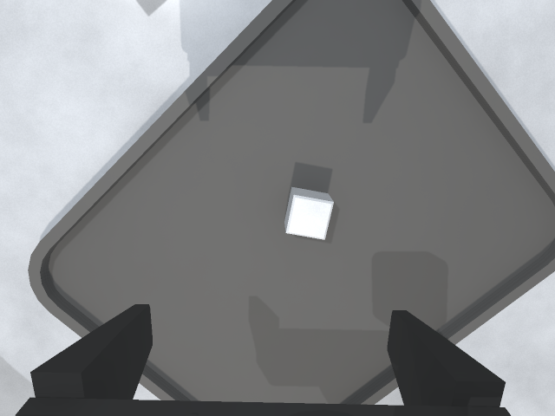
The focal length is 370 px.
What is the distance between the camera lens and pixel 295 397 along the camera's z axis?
27.5 cm

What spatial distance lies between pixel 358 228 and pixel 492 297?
0.351ft

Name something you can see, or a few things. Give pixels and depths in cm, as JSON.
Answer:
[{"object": "block", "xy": [308, 213], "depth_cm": 21.2}, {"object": "tray", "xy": [342, 133], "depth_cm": 22.3}]

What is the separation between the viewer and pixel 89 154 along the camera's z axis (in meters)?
0.23

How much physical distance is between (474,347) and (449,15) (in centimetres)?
22.6

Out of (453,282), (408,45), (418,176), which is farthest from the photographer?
(453,282)

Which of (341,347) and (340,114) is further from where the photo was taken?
(341,347)

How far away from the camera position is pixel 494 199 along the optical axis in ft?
0.78

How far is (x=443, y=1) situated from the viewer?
208 millimetres

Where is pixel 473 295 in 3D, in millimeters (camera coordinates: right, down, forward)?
(136, 61, 255)

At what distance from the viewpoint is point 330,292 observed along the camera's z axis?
0.25 metres

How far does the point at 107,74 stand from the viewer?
21.4 centimetres

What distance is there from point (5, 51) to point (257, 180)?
0.16 metres

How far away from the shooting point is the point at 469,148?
0.23 m

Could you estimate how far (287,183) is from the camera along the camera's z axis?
0.758ft

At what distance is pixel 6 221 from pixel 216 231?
0.14 metres

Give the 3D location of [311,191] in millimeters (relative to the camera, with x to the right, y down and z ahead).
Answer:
(21, -11, 229)

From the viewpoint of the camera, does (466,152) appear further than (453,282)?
No
